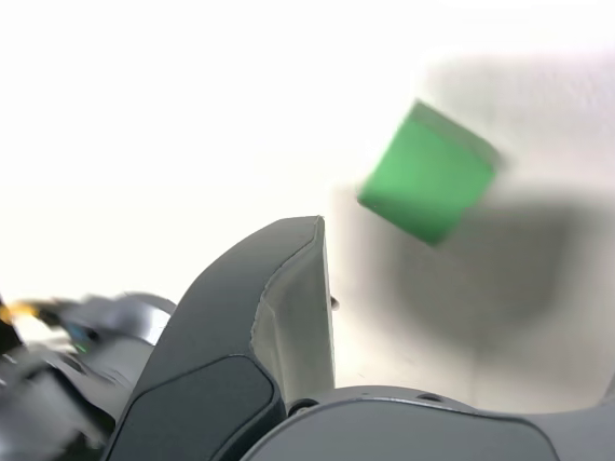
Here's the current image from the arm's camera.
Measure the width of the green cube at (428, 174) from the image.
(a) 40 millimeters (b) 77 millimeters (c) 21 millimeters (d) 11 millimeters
(a) 40 millimeters
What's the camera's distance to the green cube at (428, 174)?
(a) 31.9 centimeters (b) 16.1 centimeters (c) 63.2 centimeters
(b) 16.1 centimeters
